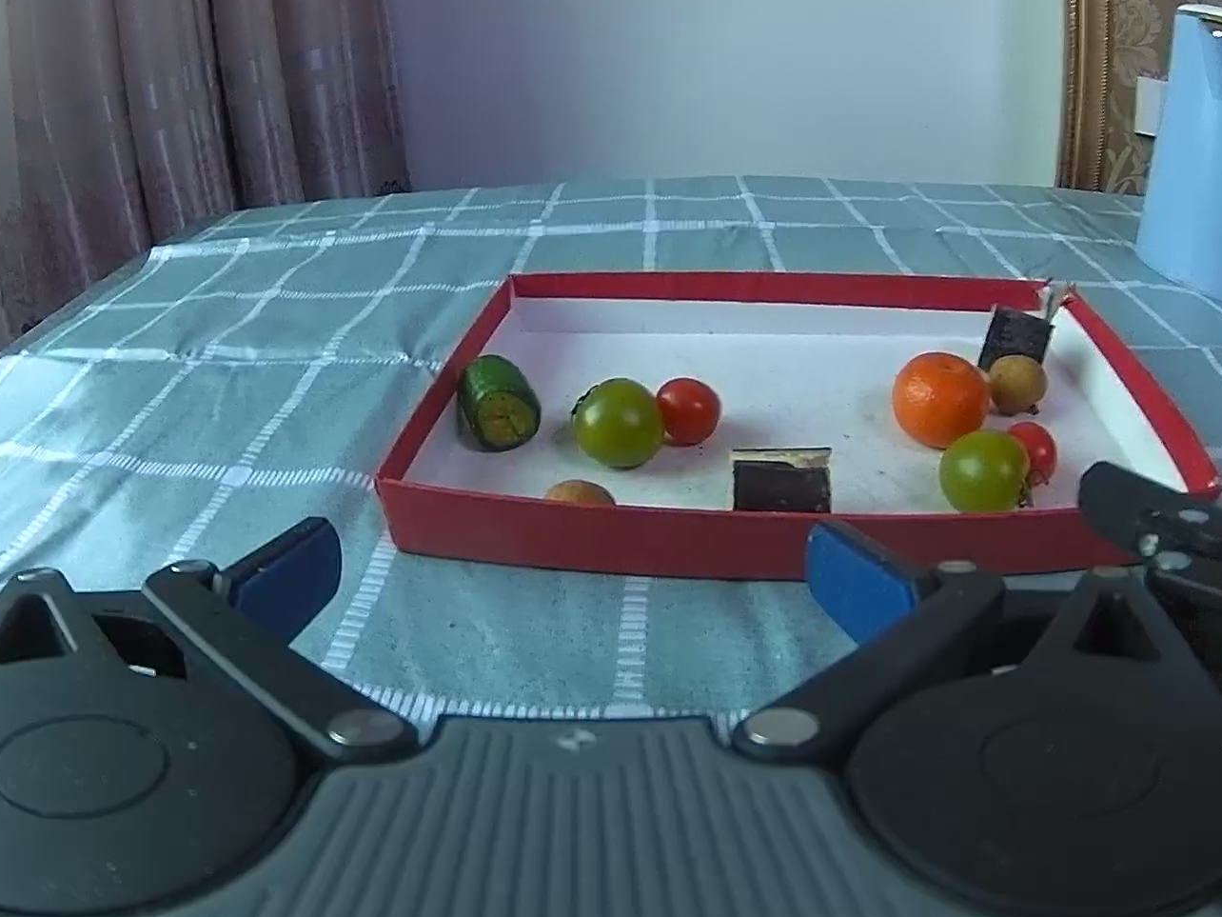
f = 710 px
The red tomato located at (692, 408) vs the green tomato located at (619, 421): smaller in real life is the red tomato.
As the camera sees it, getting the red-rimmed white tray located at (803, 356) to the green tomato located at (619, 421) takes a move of 0.101 m left, 0.024 m down and 0.083 m back.
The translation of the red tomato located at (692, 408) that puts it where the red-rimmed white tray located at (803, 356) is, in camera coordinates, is 0.070 m right, 0.020 m up and 0.070 m forward.
